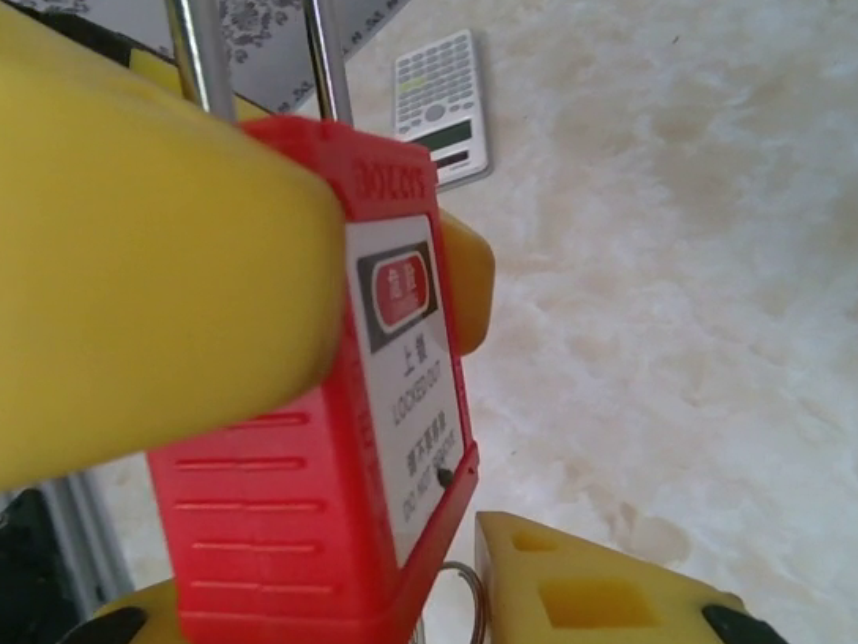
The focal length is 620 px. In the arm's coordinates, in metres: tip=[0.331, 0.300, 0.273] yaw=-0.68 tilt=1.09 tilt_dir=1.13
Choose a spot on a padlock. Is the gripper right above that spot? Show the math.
Padlock: pixel (314, 513)
Where the gripper would land: (425, 542)
Gap right in the picture ≈ 0.012 m, ignoring height (the point only appears left of the landing spot because of the viewpoint)
Gap up in the picture ≈ -0.008 m, ignoring height (the point only appears above the landing spot because of the viewpoint)
Picture right, in the arm's axes = (cos(yaw), sin(yaw)) = (cos(-0.68), sin(-0.68)) = (0.778, -0.629)
Picture up, in the arm's axes = (-sin(yaw), cos(yaw)) = (0.629, 0.778)
Move = gap right * picture right + gap up * picture up = 0.012 * (0.778, -0.629) + (-0.008) * (0.629, 0.778) = (0.004, -0.014) m
Goal = tip + move = (0.331, 0.300) + (0.004, -0.014) = (0.335, 0.286) m
Distance to move = sqrt(0.004^2 + (-0.014)^2) = 0.015 m
Lined up (within 0.02 m)? 0.015 < 0.02, so yes
